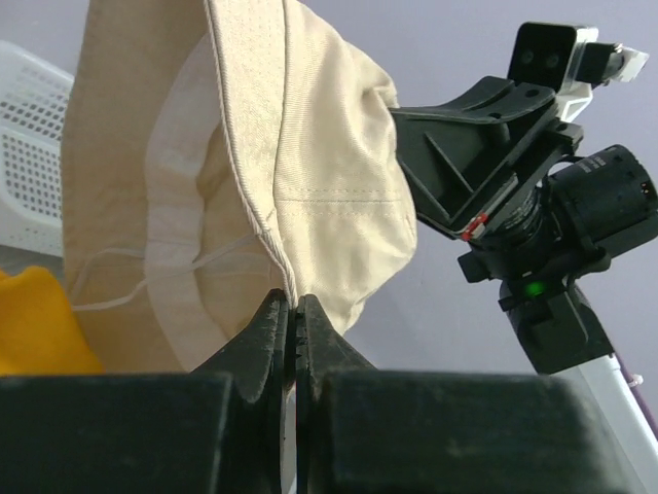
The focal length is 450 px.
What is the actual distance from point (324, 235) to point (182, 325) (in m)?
0.064

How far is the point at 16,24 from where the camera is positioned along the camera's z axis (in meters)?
0.519

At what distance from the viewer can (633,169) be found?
12.14 inches

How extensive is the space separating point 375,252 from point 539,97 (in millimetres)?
154

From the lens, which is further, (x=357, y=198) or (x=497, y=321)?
(x=497, y=321)

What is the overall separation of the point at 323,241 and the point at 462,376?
0.137m

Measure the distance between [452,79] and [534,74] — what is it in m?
0.390

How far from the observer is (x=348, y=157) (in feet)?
0.577

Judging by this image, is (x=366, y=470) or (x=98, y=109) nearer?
(x=366, y=470)

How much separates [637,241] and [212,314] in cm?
31.0

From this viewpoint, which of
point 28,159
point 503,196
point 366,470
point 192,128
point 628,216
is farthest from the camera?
point 28,159

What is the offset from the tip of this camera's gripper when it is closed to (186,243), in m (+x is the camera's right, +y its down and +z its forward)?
(-0.039, -0.020, 0.013)

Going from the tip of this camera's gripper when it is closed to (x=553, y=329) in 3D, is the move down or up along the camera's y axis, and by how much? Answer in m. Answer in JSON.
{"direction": "down", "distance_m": 0.042}

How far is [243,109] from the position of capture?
13.8 centimetres

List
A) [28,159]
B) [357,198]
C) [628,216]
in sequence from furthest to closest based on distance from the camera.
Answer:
[28,159] → [628,216] → [357,198]

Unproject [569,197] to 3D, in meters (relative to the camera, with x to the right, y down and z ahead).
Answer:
(0.164, -0.034, 0.316)

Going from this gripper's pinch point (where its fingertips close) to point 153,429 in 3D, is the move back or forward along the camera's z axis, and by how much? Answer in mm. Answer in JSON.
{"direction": "back", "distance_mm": 118}

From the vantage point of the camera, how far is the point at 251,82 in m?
0.142

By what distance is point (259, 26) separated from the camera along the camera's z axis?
0.480ft

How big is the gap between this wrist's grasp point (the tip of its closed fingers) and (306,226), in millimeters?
31

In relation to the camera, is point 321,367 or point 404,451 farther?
point 321,367

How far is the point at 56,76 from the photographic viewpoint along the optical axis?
54.6cm

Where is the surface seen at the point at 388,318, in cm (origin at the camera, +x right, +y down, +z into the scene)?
(10.0, 12.3, 77.3)

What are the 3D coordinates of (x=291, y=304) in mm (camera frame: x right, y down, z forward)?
(-11, 17, 129)

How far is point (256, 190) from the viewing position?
0.139 meters

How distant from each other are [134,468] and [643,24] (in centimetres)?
78.0

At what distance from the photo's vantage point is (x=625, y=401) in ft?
1.182
